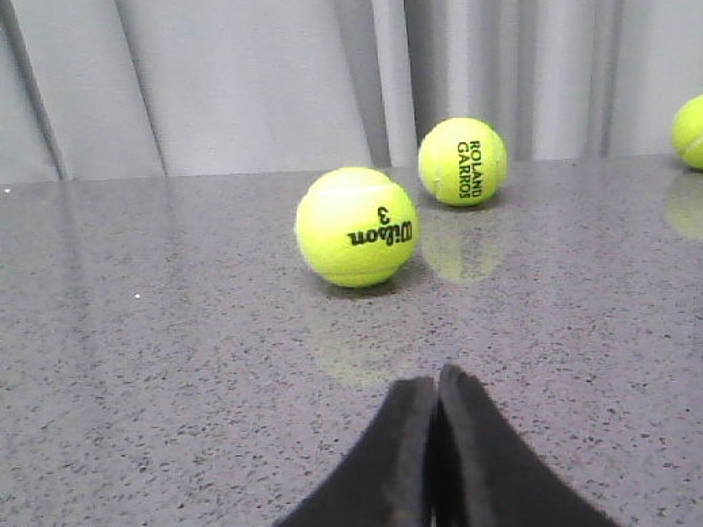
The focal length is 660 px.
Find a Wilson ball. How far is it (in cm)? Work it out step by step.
Pixel: (355, 228)
Endpoints: (294, 227), (419, 227)
Size in the image = 419 - 294 = 125 px
Physical size ≈ 6.8 cm
Depth = focal length · physical size / size in the image = 660 · 6.8 / 125 = 35.9 cm
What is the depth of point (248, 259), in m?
0.432
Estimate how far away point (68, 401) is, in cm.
28.6
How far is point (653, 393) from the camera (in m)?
0.273
